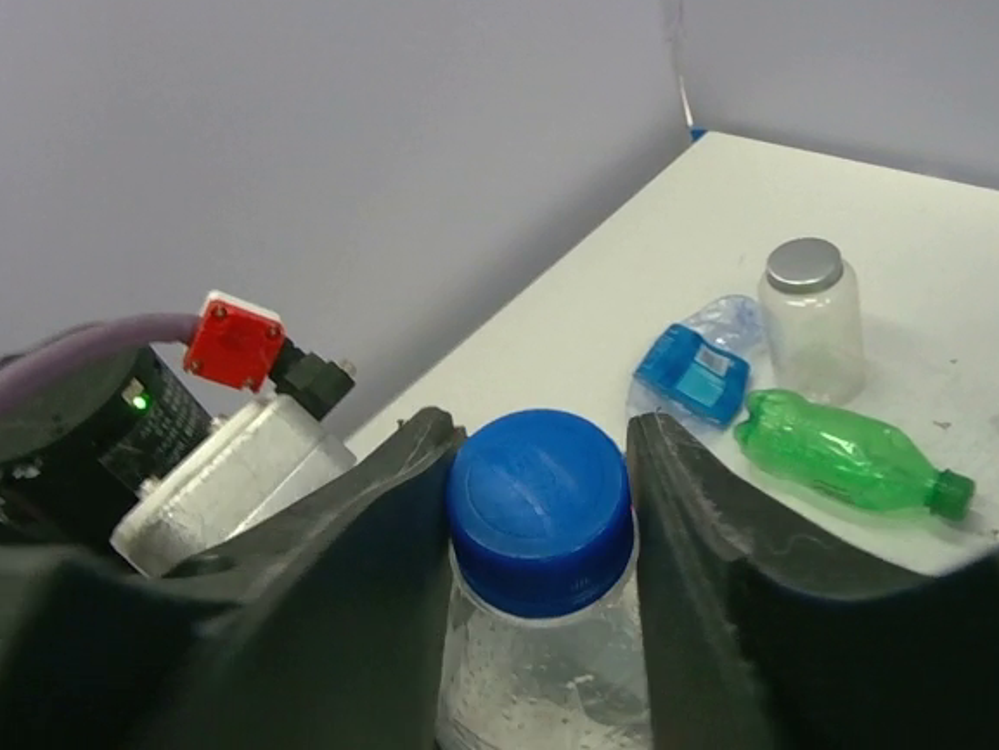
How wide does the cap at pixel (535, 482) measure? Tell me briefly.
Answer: About 0.027 m.
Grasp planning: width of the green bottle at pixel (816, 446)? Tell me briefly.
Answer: Best guess: 0.061 m.
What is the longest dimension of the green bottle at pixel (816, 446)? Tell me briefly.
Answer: 0.153 m, roughly.
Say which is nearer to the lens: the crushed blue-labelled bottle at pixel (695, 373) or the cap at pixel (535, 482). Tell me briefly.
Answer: The cap, by the look of it.
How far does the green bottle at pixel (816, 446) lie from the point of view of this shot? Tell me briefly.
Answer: Its depth is about 0.527 m.
